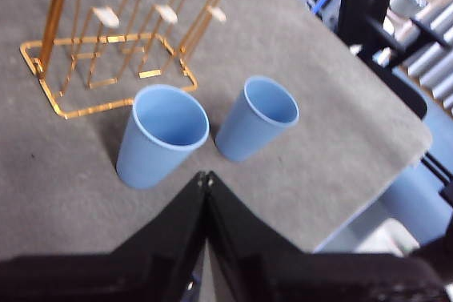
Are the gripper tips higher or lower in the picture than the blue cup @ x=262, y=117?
lower
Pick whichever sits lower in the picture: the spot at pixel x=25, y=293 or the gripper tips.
the spot at pixel x=25, y=293
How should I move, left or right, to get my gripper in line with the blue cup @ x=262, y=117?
right
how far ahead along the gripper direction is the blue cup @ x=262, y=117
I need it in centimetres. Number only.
30.3
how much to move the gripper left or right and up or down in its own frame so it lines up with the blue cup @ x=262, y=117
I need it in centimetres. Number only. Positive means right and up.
7.0, -9.4
